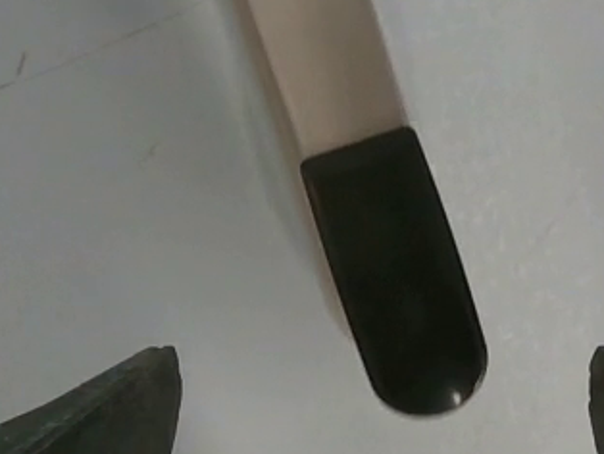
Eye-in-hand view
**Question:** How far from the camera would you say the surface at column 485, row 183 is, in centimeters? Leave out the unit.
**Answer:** 21

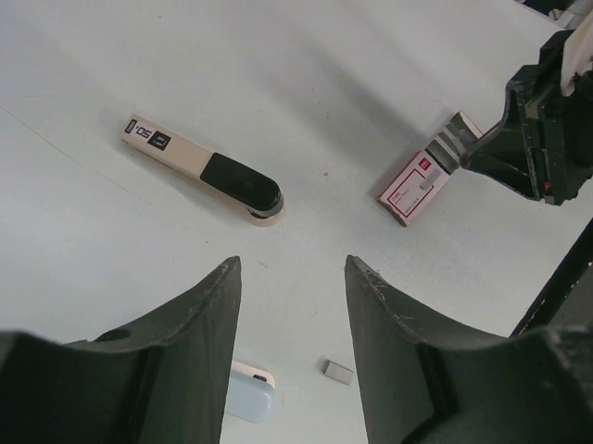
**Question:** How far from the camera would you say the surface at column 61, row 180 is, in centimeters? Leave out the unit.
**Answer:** 32

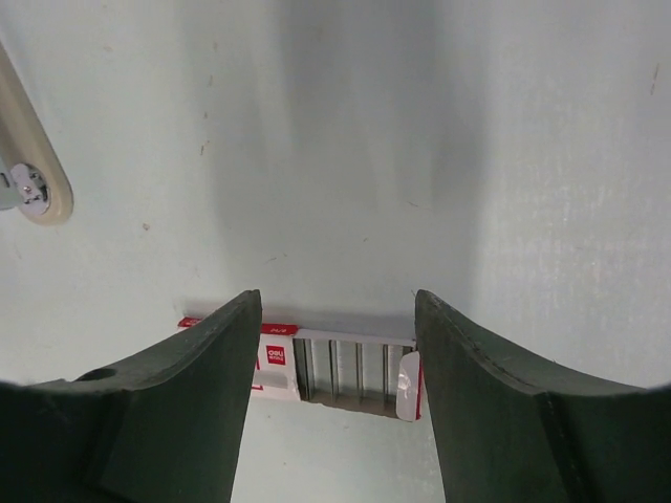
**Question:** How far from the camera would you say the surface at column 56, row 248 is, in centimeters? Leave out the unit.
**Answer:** 24

